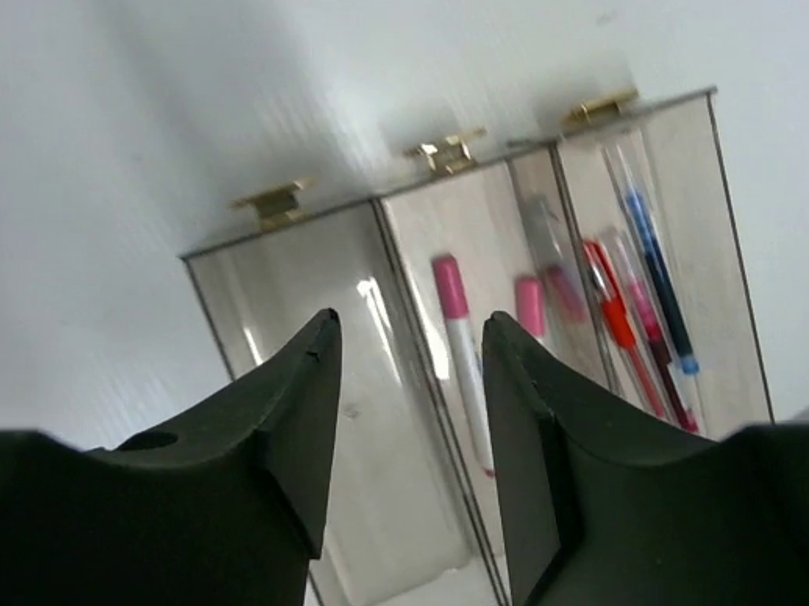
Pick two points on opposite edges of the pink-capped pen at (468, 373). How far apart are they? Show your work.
Real size ≈ 12.8 cm
Edge pixels: (442, 255), (492, 476)
Size in pixels = √((492 - 442)² + (476 - 255)²) = 227 px
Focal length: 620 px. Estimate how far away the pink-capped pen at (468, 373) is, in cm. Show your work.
Depth = focal length · real size / size in pixels = 620 · 12.8 / 227 = 35.0 cm
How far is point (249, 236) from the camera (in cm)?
29.6
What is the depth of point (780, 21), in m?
0.346
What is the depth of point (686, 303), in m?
0.355
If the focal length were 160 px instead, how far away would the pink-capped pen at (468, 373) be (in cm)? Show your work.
Depth = focal length · real size / size in pixels = 160 · 12.8 / 227 = 9.0 cm
